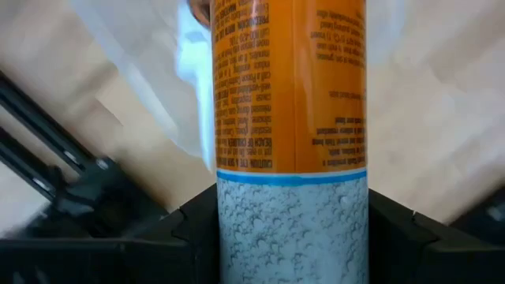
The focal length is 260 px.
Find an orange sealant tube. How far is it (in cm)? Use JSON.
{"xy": [289, 50], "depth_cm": 6.4}
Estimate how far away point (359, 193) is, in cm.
7.1
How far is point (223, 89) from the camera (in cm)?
7.3
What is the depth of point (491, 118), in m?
0.381
